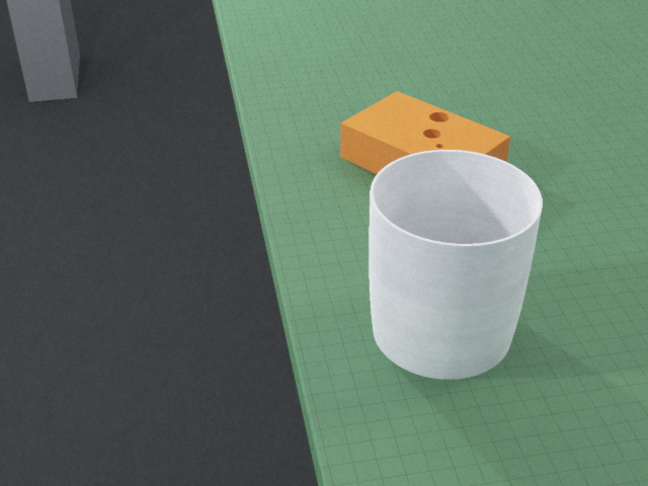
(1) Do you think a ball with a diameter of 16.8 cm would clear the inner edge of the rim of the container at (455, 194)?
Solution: No.
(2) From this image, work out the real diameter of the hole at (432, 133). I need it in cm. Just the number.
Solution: 1.7
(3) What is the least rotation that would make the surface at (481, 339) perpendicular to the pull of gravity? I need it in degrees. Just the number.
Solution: 86
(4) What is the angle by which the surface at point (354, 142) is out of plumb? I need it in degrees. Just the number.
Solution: 0
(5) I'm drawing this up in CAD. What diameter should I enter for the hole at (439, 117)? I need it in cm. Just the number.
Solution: 1.9
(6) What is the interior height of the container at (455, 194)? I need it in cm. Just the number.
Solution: 11.7
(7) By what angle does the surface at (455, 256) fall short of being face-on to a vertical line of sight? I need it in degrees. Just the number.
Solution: 90
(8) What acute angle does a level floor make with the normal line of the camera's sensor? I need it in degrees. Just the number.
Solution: 37
